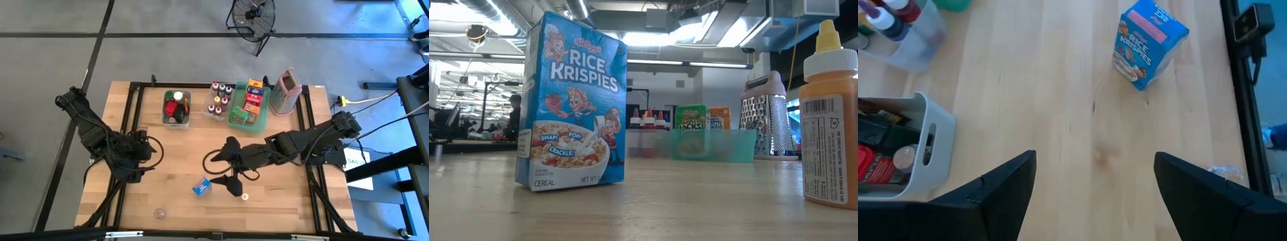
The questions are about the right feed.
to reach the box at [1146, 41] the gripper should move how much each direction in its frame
right: 7.7 cm, then up: 5.8 cm, then forward: 18.4 cm
